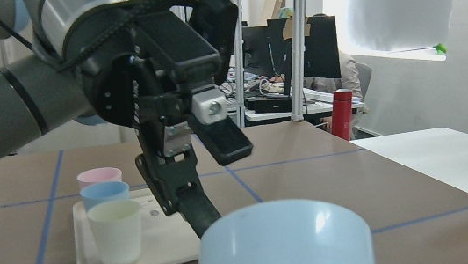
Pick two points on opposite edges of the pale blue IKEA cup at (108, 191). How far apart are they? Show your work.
True size ≈ 7.6 cm
Edge pixels: (82, 200), (128, 185)
Apparent size = √((128 - 82)² + (200 - 185)²) = 48 px
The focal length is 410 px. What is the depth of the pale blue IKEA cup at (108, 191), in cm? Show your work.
Depth = focal length · true size / apparent size = 410 · 7.6 / 48 = 64.9 cm
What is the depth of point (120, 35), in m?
0.320
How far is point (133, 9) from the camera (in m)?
0.310
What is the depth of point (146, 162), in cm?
42.0
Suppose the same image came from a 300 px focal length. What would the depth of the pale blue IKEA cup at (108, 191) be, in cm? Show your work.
Depth = focal length · true size / apparent size = 300 · 7.6 / 48 = 47.5 cm
